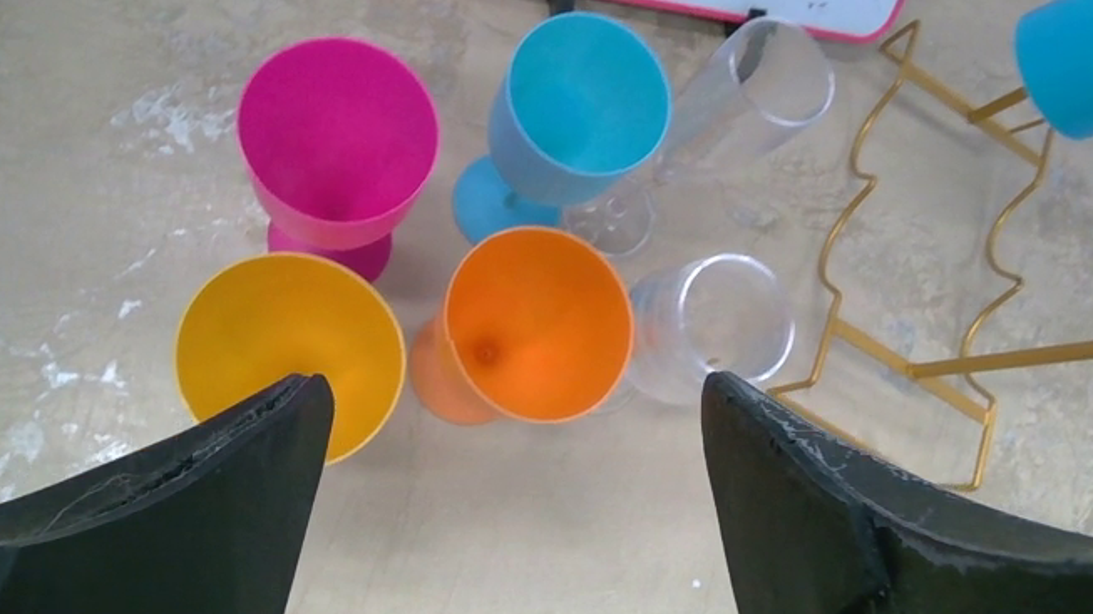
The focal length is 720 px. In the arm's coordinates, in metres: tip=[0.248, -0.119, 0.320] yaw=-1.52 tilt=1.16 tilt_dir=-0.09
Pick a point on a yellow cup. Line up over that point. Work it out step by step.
Yellow cup: at (287, 315)
Spot straight below the gripper: (380, 456)
Offset right in the picture ≈ -0.055 m
Offset up in the picture ≈ 0.057 m
Picture right, in the arm's axes = (cos(yaw), sin(yaw)) = (cos(-1.52), sin(-1.52)) = (0.051, -0.999)
Picture up, in the arm's axes = (-sin(yaw), cos(yaw)) = (0.999, 0.051)
Move = offset right · picture right + offset up · picture up = -0.055 · (0.051, -0.999) + 0.057 · (0.999, 0.051) = (0.054, 0.058) m
Goal = tip + move = (0.248, -0.119) + (0.054, 0.058) = (0.302, -0.061) m
Distance to move = √(0.054² + 0.058²) = 0.079 m
Lined up to begin with (within 0.02 m)? 0.079 ≥ 0.02, so no
